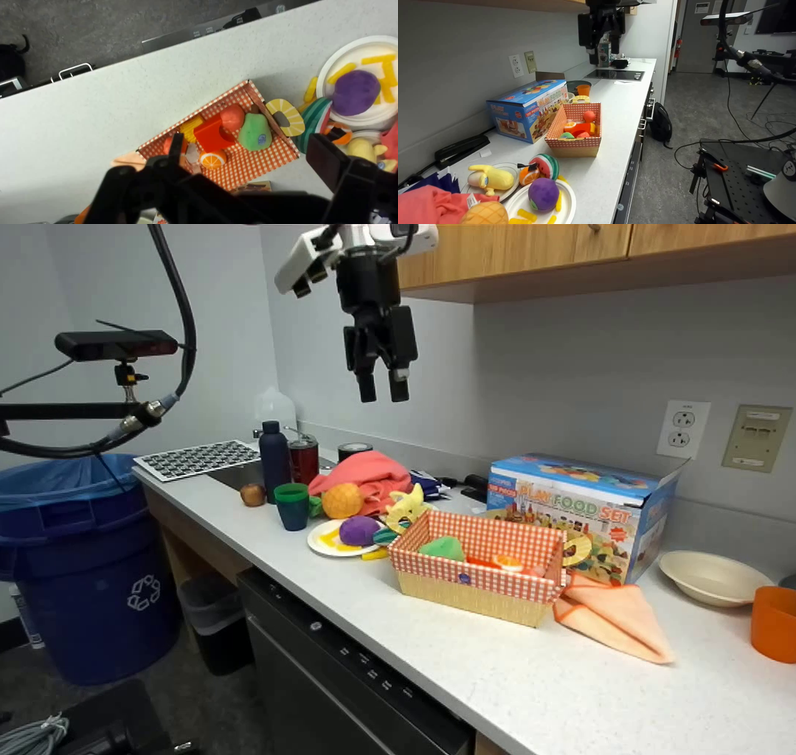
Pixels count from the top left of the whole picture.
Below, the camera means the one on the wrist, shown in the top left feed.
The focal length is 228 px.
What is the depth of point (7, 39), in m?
1.465
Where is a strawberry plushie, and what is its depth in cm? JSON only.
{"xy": [232, 117], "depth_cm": 44.9}
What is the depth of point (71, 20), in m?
1.360
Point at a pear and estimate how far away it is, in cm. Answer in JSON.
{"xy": [255, 132], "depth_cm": 44.4}
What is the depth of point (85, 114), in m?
0.558
